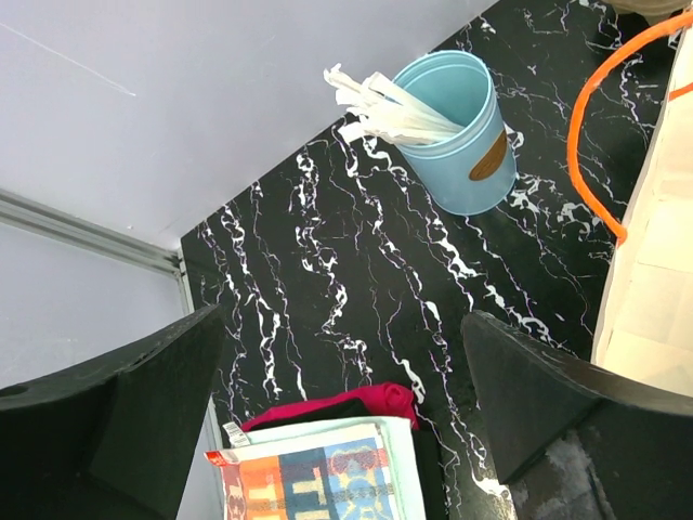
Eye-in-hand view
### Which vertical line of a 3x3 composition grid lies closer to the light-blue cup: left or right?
right

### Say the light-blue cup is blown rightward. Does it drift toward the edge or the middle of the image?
the edge

